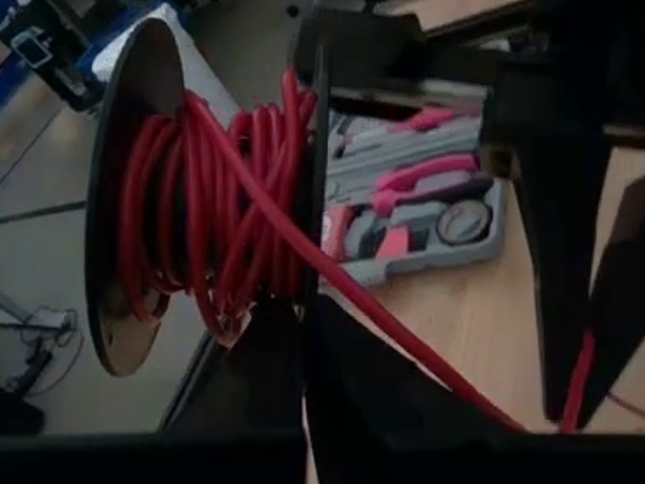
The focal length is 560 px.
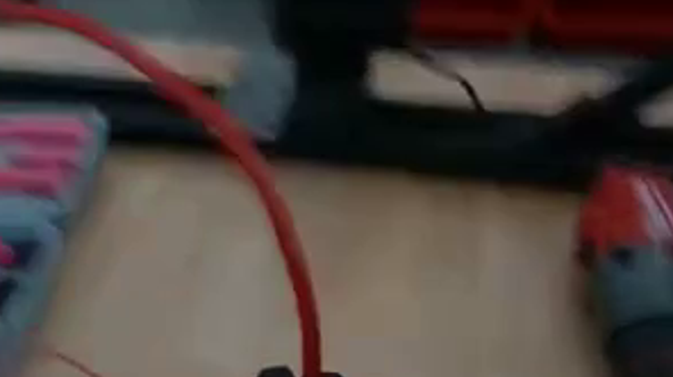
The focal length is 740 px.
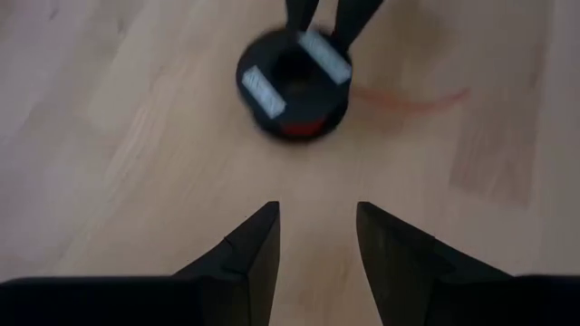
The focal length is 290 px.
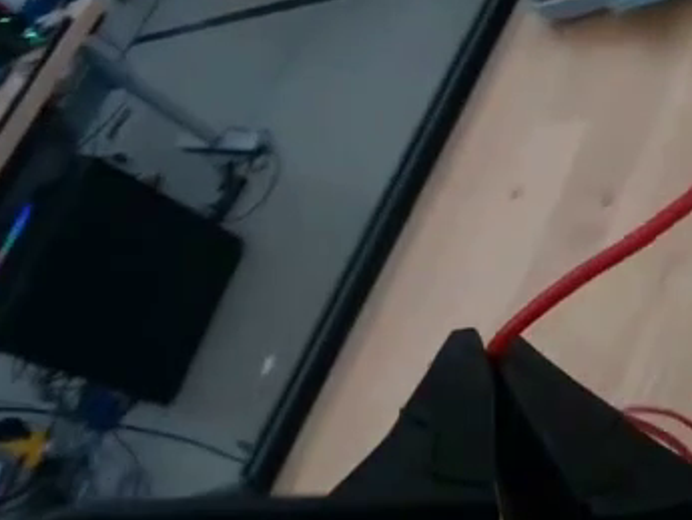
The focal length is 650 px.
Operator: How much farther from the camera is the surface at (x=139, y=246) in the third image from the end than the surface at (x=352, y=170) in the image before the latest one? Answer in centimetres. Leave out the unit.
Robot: 26.8
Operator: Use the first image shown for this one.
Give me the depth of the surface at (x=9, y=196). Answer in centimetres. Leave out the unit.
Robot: 423.3
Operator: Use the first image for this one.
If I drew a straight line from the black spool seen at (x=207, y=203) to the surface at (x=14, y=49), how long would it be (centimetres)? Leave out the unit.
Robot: 431.6
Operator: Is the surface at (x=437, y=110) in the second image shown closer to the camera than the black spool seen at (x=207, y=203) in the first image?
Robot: No
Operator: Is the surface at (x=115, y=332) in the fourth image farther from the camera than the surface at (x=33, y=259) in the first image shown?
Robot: No
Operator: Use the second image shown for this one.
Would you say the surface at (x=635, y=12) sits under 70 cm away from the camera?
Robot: No
